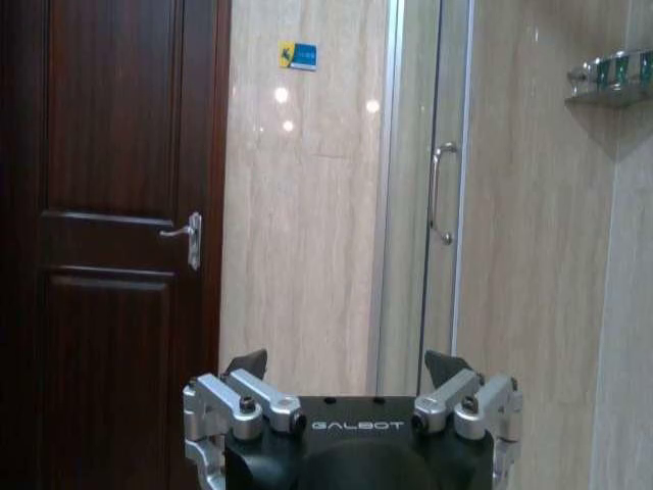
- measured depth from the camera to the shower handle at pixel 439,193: 0.72 m.
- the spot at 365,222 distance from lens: 1.14 m.
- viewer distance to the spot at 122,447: 1.18 m.
